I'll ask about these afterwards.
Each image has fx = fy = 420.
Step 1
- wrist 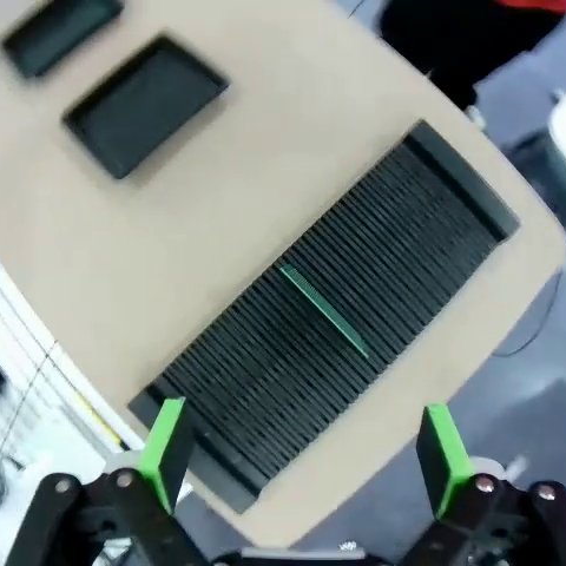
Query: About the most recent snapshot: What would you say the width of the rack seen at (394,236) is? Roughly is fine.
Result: Looks like 17 cm.
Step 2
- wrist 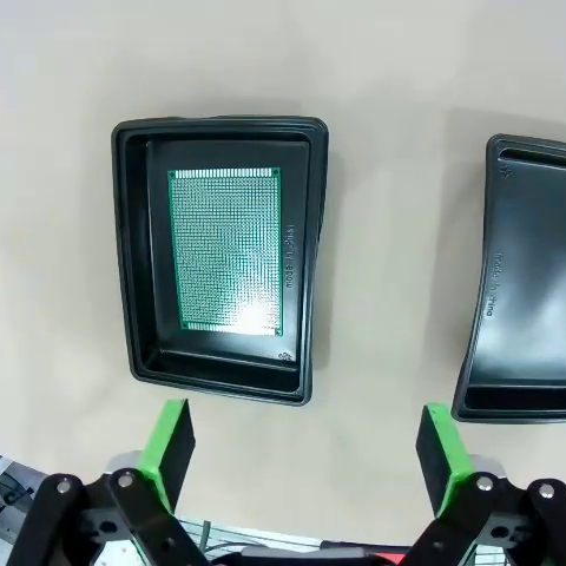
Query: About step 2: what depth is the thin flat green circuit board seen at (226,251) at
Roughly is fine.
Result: About 29 cm.
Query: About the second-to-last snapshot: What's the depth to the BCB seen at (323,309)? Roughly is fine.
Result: The camera is 47 cm from the BCB seen at (323,309).
